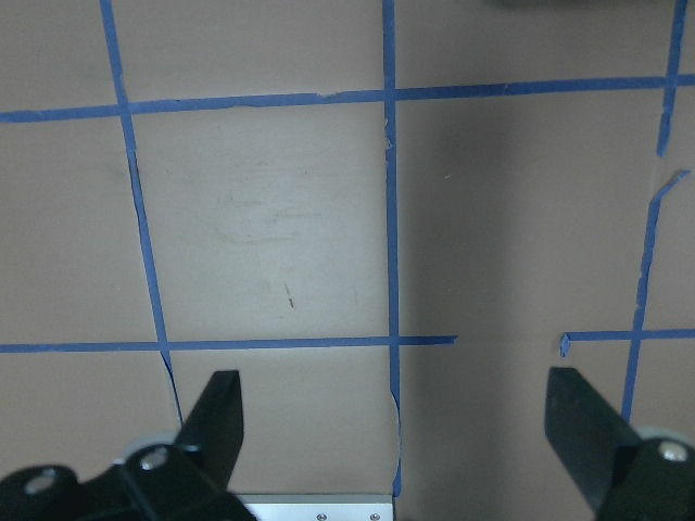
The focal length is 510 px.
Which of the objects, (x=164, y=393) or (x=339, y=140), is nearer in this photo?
(x=339, y=140)

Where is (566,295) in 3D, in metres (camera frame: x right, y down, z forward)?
(0.202, 0.036, 0.489)

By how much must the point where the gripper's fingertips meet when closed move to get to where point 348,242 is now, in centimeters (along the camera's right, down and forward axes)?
(-1.9, -5.4, 32.1)

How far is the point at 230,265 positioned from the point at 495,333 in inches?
10.56

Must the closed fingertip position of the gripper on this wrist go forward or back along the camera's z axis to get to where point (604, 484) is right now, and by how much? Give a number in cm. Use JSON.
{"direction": "back", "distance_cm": 5.0}

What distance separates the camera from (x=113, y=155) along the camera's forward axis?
18.30 inches

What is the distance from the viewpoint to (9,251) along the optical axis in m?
0.50

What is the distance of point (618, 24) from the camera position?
0.42 meters

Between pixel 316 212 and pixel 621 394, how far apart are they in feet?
1.18

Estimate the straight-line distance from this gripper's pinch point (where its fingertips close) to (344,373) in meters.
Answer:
0.37

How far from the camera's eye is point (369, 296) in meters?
0.50

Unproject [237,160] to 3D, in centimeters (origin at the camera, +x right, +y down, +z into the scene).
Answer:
(-10.8, -9.0, 46.1)

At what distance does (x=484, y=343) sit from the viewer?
506 millimetres

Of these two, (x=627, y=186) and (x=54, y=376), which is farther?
(x=54, y=376)

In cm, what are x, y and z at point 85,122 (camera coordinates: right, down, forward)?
(-24.5, -12.3, 45.7)

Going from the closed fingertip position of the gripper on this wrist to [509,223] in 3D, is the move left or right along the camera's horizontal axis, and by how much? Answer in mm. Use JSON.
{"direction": "right", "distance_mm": 131}

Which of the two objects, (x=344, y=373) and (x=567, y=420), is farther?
(x=344, y=373)

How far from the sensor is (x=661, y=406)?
51.9 cm

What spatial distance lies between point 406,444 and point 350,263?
212 millimetres

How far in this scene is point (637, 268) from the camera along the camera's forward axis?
478mm

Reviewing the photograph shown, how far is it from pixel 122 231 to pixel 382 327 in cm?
26.8

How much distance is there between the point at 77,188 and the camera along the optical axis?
475 mm

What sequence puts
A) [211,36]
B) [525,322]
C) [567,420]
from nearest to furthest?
[567,420] → [211,36] → [525,322]

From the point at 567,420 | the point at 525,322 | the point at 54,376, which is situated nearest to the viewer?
the point at 567,420

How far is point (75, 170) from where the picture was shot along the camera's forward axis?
47.0cm

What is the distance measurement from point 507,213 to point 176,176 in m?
0.31

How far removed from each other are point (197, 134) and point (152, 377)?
0.845ft
